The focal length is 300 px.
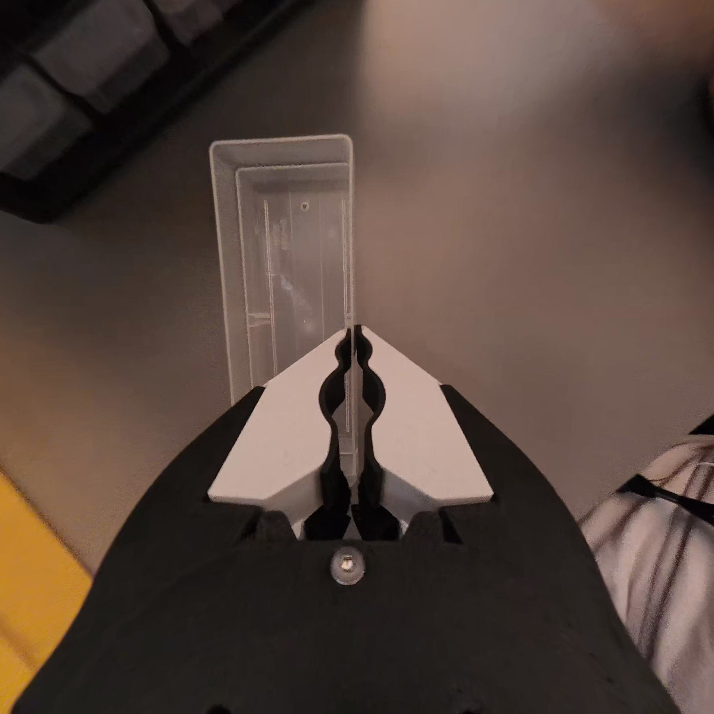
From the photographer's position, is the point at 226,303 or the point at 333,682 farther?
the point at 226,303

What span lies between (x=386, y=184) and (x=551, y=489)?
191mm

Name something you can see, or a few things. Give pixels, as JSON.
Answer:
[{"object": "clear drawer", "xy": [286, 247]}]

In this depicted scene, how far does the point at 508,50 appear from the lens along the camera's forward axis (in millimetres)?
189

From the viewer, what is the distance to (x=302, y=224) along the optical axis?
0.170m

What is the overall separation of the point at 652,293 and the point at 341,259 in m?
0.200

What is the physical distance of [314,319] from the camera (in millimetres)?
183

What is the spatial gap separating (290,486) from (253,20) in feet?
0.827

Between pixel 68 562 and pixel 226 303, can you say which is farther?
pixel 68 562

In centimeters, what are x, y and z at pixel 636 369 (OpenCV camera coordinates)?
(18.1, 0.8, 19.4)

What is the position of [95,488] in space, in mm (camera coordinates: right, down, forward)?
(-175, 88, 201)

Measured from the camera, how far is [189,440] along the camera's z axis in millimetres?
199

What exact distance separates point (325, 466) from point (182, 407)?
0.168 meters

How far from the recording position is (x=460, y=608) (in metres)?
0.045

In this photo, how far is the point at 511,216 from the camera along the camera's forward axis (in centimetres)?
19.2

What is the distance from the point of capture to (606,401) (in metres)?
0.195

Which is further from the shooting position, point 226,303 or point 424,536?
point 226,303

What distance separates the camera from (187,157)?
194 millimetres
